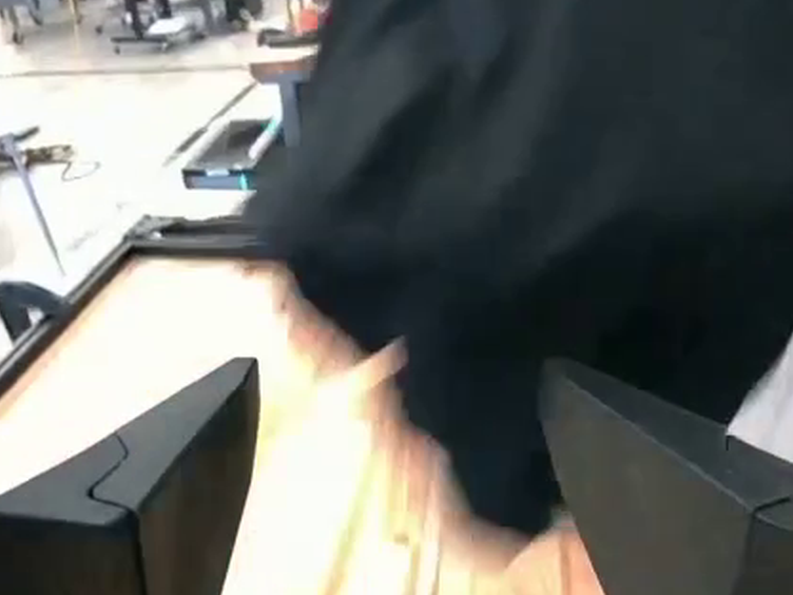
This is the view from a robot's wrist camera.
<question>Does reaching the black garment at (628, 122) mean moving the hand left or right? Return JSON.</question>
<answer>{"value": "right"}</answer>
